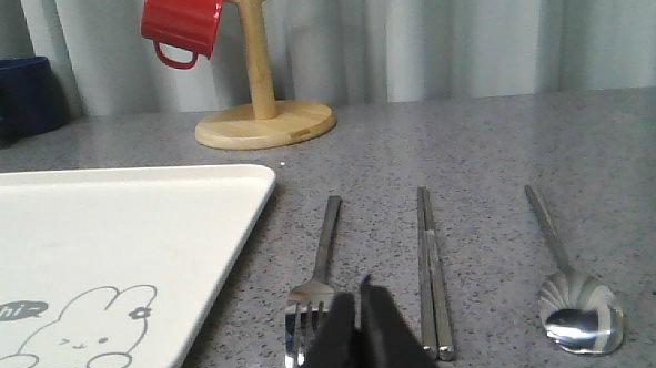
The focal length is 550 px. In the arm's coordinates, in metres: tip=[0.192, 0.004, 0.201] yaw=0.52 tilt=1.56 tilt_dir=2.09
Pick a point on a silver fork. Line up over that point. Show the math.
Silver fork: pixel (309, 299)
Going straight down, the gripper lands: below the image
Gap right in the image ≈ -0.033 m
Gap up in the image ≈ 0.138 m
Image right, in the arm's axes = (cos(yaw), sin(yaw)) = (cos(0.52), sin(0.52)) = (0.868, 0.497)
Image up, in the arm's axes = (-sin(yaw), cos(yaw)) = (-0.497, 0.868)
Move = gap right * image right + gap up * image up = -0.033 * (0.868, 0.497) + 0.138 * (-0.497, 0.868) = (-0.097, 0.103) m
Target = tip + move = (0.192, 0.004) + (-0.097, 0.103) = (0.095, 0.107) m
Length of the move = sqrt((-0.097)^2 + 0.103^2) = 0.141 m
Already lined up (within 0.02 m)? 0.141 >= 0.02, so no
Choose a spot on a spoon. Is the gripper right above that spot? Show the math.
Spoon: pixel (581, 310)
Going straight down, the gripper lands: below the image
Gap right in the image ≈ 0.095 m
Gap up in the image ≈ 0.118 m
Image right, in the arm's axes = (cos(yaw), sin(yaw)) = (cos(0.52), sin(0.52)) = (0.868, 0.497)
Image up, in the arm's axes = (-sin(yaw), cos(yaw)) = (-0.497, 0.868)
Move = gap right * image right + gap up * image up = 0.095 * (0.868, 0.497) + 0.118 * (-0.497, 0.868) = (0.024, 0.150) m
Target = tip + move = (0.192, 0.004) + (0.024, 0.150) = (0.216, 0.154) m
Length of the move = sqrt(0.024^2 + 0.150^2) = 0.152 m
Lined up (within 0.02 m)? 0.152 >= 0.02, so no
